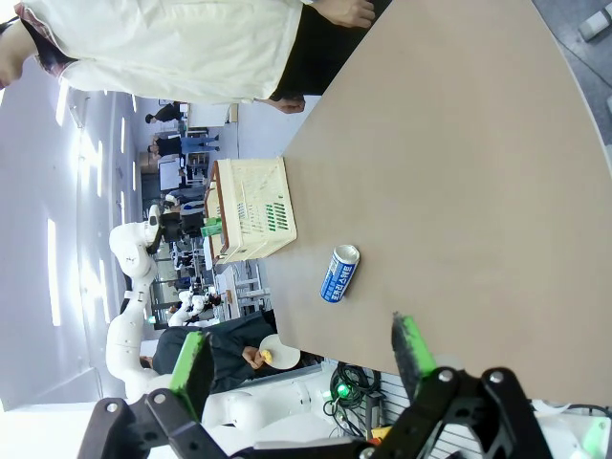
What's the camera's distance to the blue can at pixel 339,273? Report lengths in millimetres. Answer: 608 mm
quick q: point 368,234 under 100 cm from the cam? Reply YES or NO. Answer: YES
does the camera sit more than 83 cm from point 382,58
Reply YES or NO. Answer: NO
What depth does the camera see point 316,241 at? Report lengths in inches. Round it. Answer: 31 in
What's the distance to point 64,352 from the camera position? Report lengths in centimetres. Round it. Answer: 230 cm
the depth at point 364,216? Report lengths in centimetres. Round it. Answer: 57 cm
